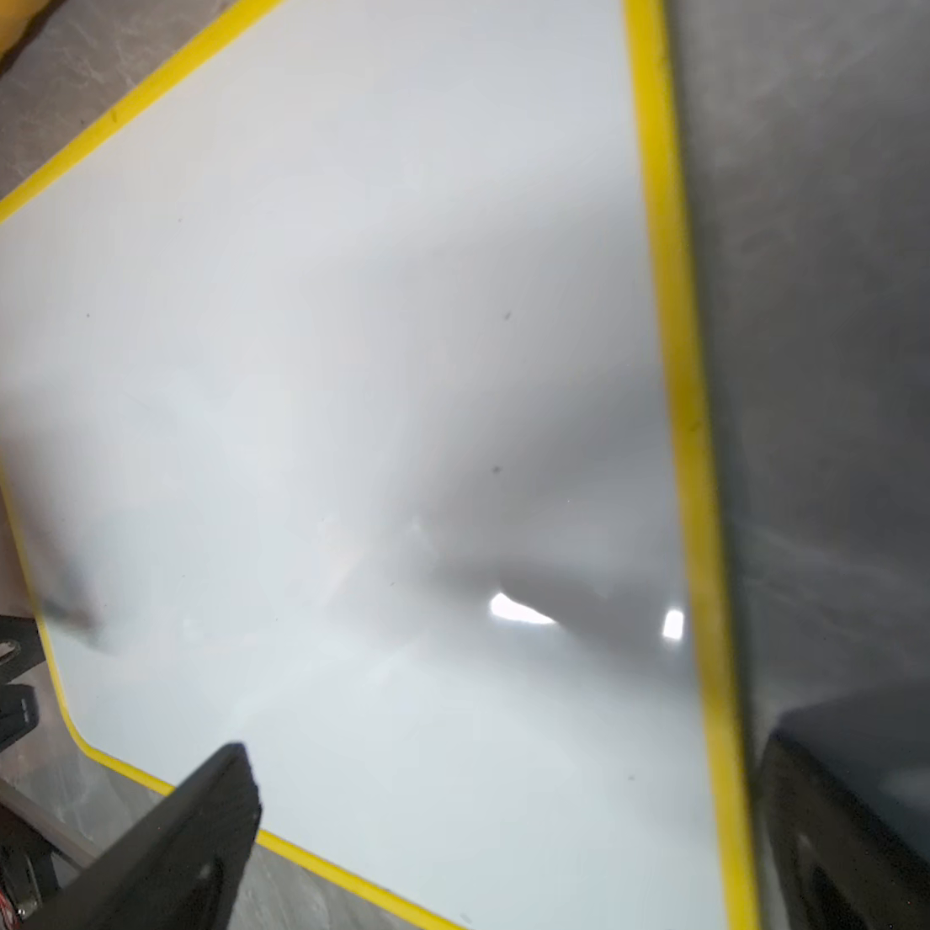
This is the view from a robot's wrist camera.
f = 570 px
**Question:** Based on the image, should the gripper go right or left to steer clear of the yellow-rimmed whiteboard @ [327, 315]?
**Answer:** Right

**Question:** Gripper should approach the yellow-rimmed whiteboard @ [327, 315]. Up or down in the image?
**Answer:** Up

